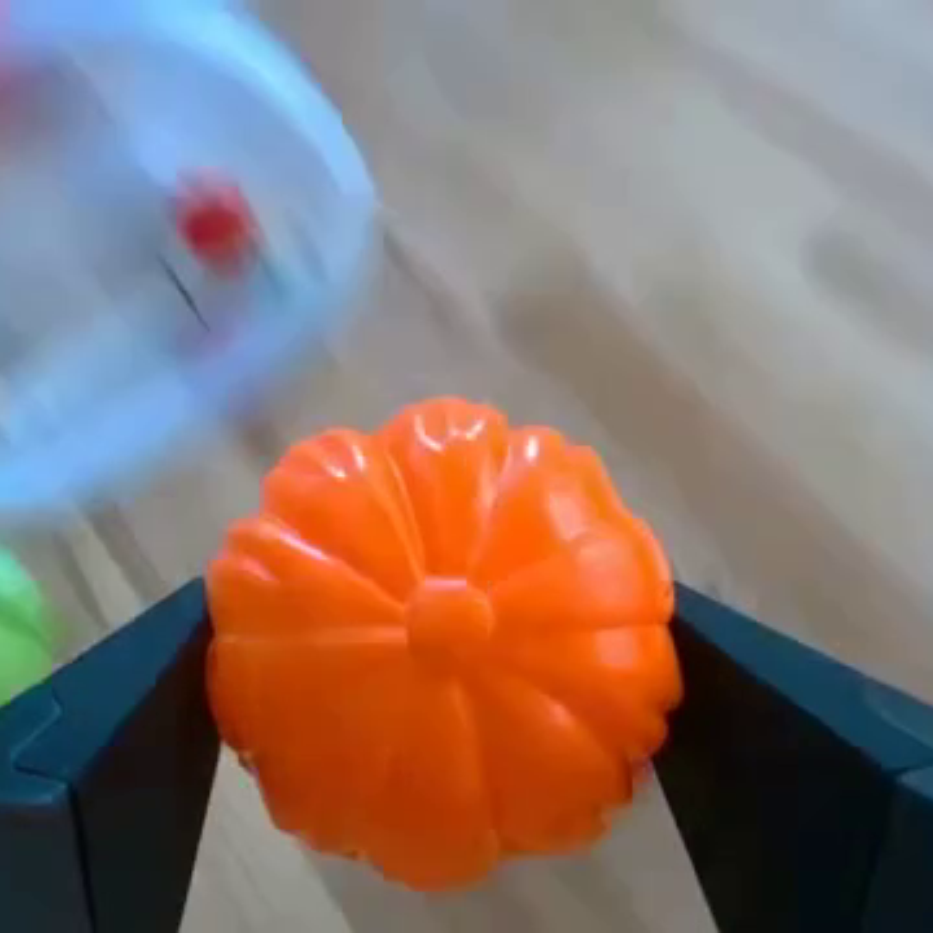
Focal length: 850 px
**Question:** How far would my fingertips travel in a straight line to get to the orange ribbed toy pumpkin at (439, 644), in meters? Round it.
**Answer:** 0.03

